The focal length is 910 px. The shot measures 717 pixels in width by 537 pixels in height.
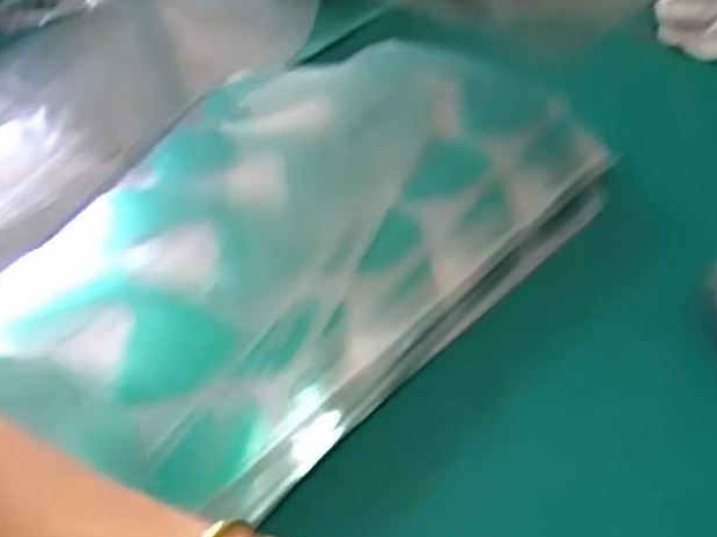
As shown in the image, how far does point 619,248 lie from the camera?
0.45m

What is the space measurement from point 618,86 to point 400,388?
241 mm

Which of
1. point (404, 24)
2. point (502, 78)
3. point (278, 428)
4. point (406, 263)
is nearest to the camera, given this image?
point (278, 428)

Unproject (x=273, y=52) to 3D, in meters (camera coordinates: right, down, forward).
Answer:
(-0.054, -0.139, 0.602)

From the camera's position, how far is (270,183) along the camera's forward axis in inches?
19.18

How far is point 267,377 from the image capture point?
0.39m

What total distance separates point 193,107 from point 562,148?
22.6cm

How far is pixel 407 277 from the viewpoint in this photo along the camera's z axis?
0.42 m

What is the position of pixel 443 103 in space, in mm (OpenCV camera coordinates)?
(49, -93, 515)

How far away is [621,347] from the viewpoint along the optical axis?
427mm

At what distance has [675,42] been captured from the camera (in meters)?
0.57

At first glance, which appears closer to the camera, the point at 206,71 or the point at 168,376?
the point at 168,376

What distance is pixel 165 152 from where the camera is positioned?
519mm

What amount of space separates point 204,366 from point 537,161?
0.20 meters

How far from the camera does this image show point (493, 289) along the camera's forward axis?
43.5 cm

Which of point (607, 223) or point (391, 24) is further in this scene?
point (391, 24)

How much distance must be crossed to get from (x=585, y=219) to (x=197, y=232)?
7.81 inches

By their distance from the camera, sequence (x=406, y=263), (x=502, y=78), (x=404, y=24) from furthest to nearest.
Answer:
(x=404, y=24) → (x=502, y=78) → (x=406, y=263)

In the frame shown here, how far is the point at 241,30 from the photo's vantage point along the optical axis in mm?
625

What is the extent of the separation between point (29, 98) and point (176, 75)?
9.1 cm

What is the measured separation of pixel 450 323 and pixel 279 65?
24.8 cm

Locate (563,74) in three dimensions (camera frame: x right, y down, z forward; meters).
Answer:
(0.119, -0.111, 0.521)
